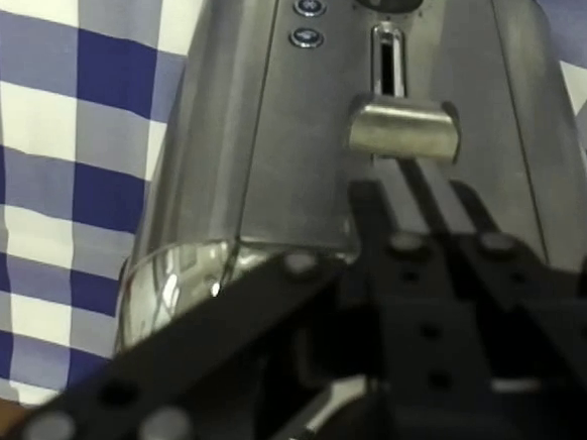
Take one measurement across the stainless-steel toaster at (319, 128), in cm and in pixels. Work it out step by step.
Real span ≈ 14.1 cm
Edges: (161, 156), (564, 85)
Span in pixels = √((564 - 161)² + (156 - 85)²) = 409 px
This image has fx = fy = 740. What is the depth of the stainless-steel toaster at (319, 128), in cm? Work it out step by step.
Depth = focal length · real span / span in pixels = 740 · 14.1 / 409 = 25.5 cm
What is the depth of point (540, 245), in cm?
19.3
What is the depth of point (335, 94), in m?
0.235
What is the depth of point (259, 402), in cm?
11.9
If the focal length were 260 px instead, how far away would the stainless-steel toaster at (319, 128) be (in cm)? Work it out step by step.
Depth = focal length · real span / span in pixels = 260 · 14.1 / 409 = 9.0 cm
